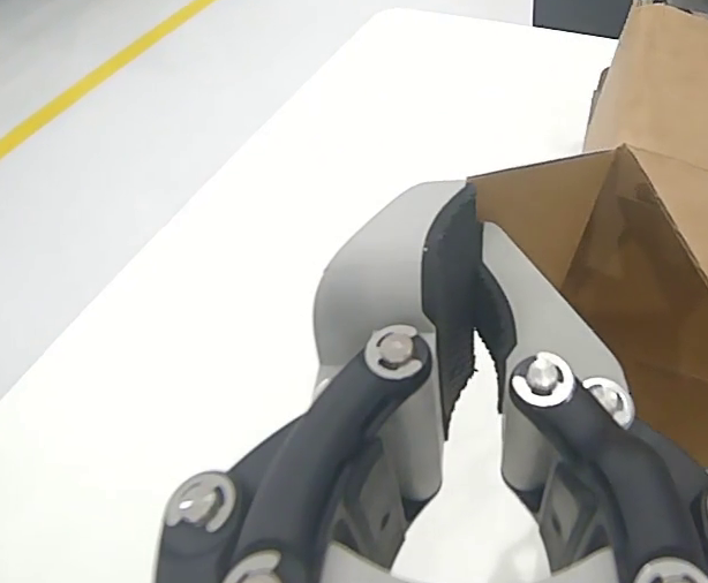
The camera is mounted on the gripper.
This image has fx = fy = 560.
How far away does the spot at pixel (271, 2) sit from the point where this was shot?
7.0 feet
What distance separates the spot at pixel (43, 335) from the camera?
4.6 feet
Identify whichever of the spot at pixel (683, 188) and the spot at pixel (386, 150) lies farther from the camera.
the spot at pixel (386, 150)
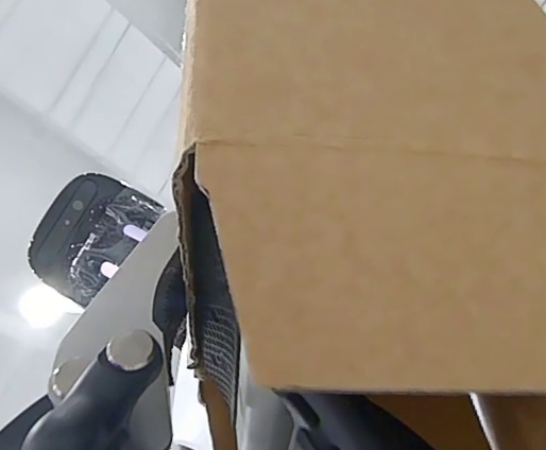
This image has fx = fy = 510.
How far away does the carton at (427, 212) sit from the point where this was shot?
0.3 feet
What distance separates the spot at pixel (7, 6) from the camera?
10.3 feet
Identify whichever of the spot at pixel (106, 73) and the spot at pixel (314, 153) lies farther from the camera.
the spot at pixel (106, 73)
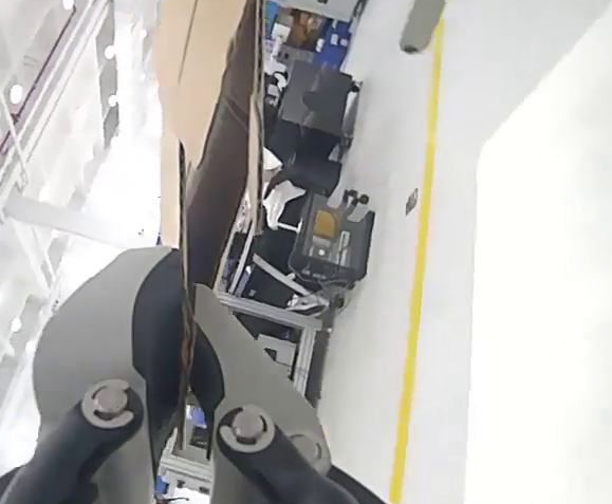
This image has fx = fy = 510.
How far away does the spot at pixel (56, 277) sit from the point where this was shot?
25.6 feet
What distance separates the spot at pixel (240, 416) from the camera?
0.3 feet
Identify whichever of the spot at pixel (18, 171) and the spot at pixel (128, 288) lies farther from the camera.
the spot at pixel (18, 171)
